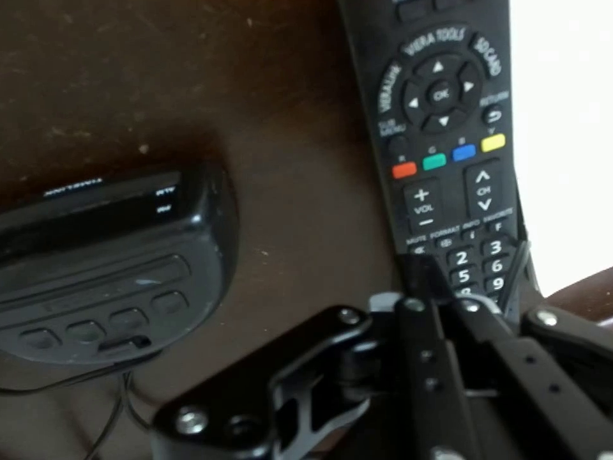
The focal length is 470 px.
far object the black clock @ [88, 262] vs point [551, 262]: point [551, 262]
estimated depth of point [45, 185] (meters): 0.179
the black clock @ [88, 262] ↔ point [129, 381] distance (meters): 0.119
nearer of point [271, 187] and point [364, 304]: point [271, 187]
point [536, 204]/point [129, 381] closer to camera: point [536, 204]
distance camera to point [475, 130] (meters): 0.156
